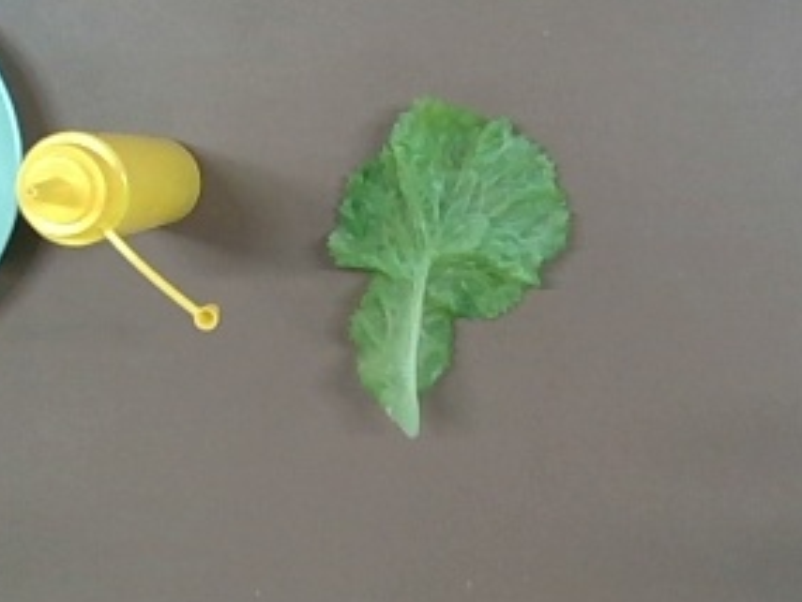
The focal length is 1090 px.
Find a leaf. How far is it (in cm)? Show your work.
Position in the image: (454, 218)
Endpoints: (353, 342), (520, 137)
Span in pixels = √((520 − 353)² + (342 − 137)²) = 264 px
Actual span ≈ 14.0 cm
Depth = focal length × actual span ÷ span in pixels = 1090 × 14.0 ÷ 264 = 57.8 cm
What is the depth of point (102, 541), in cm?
62.4
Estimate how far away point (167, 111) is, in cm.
58.7
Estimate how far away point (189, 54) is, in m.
0.582
